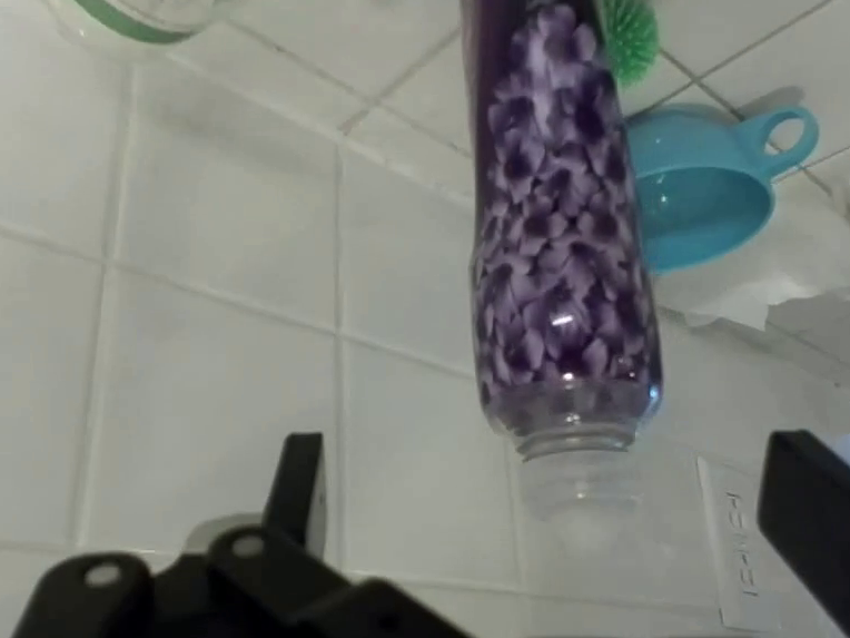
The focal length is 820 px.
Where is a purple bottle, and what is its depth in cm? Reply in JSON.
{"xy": [566, 324], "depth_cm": 18.5}
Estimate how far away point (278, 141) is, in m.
0.391
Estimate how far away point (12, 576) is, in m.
0.261
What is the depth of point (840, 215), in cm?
47.8
